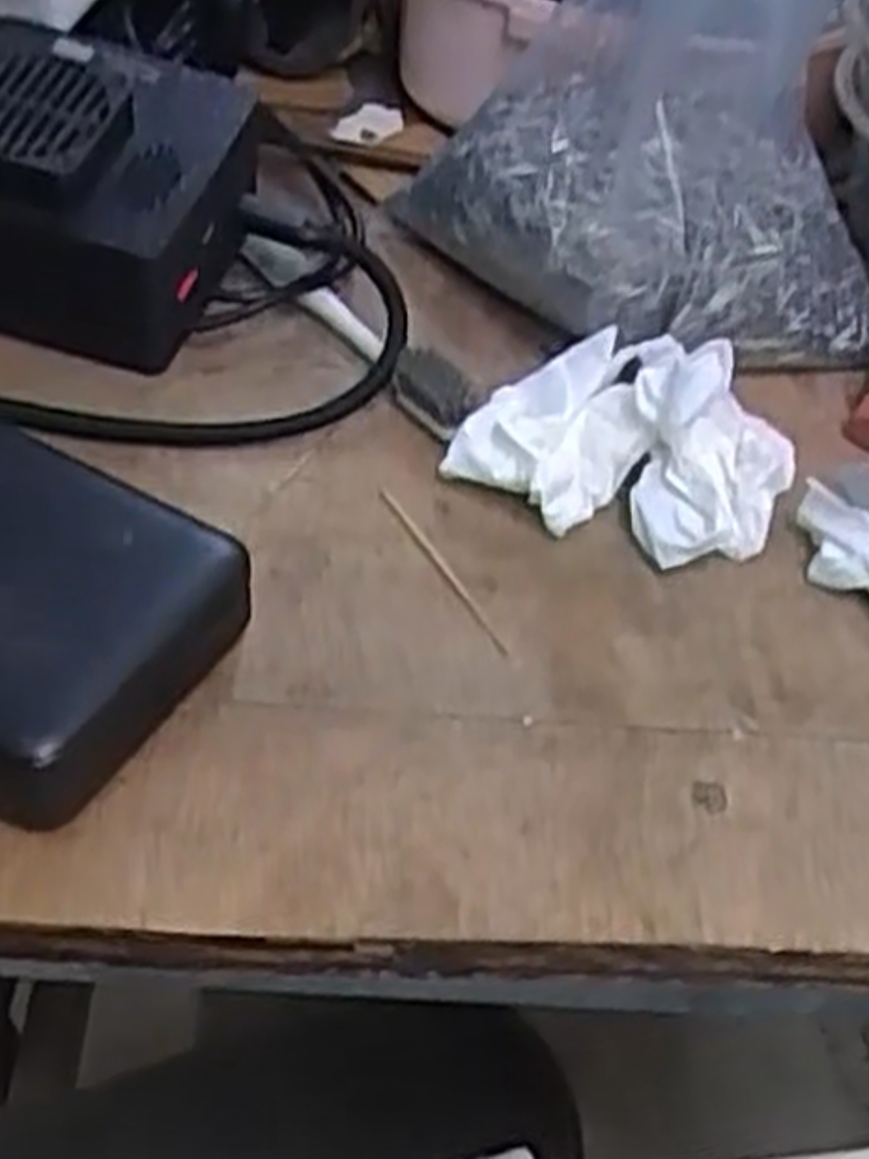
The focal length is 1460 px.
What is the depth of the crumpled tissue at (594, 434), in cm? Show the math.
Edge pixels: (438, 468), (794, 465)
Physical span ≈ 8.6 cm
Apparent span = √((794 − 438)² + (468 − 465)²) = 356 px
Depth = focal length × physical span / apparent span = 1460 × 8.6 / 356 = 35.3 cm
